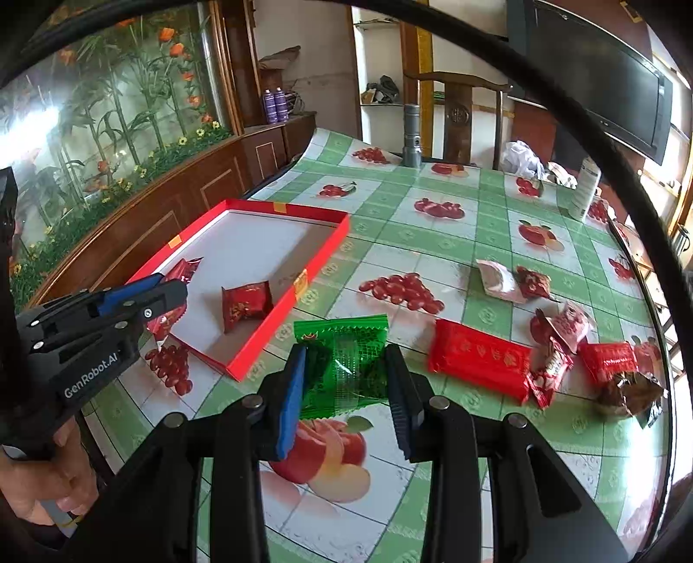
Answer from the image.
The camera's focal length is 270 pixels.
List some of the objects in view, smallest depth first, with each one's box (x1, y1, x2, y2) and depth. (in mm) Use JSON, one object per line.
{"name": "pink candy packet", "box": [476, 259, 527, 304], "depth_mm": 259}
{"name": "red shallow box", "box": [129, 199, 349, 381], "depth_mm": 381}
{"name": "gray thermos flask", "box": [403, 104, 422, 168], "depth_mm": 533}
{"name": "wooden chair", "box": [405, 71, 510, 170], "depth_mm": 781}
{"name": "white plastic bag", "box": [500, 141, 545, 180], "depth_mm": 1097}
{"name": "purple spray can", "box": [263, 89, 278, 124], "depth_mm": 1199}
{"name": "purple spray can", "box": [274, 87, 289, 122], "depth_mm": 1262}

